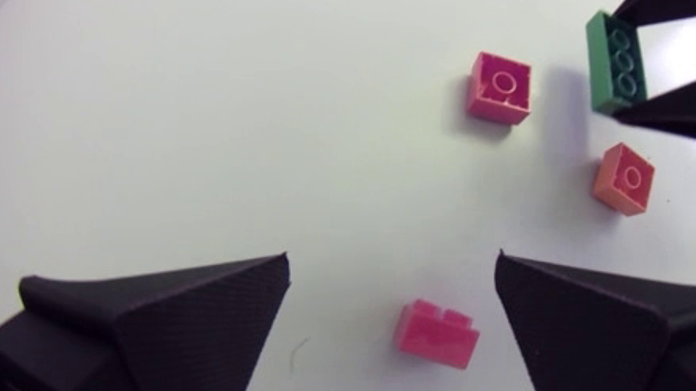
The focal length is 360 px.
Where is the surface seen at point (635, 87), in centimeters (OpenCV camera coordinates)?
(15.5, -5.7, 14.2)

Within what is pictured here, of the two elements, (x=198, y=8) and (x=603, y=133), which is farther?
(x=198, y=8)

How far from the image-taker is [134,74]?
0.21 metres

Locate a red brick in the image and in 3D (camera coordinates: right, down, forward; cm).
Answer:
(437, 335), at (3.7, 6.0, 14.2)

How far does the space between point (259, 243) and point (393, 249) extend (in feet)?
0.23

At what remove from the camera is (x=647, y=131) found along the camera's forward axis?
7.19 inches

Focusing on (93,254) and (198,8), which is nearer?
(93,254)

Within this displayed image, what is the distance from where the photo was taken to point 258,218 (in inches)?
7.31

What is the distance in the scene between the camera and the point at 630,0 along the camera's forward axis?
13.4 cm

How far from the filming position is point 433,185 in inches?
7.26

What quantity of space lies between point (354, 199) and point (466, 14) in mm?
142

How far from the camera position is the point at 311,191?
0.614ft

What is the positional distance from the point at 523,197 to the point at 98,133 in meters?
0.27

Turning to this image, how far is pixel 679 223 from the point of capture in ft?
0.56

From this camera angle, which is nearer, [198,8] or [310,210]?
[310,210]

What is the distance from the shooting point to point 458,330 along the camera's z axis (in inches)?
5.56

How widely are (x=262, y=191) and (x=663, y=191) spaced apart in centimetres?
25.9

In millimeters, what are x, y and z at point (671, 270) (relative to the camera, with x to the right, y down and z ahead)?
(214, 57, 164)
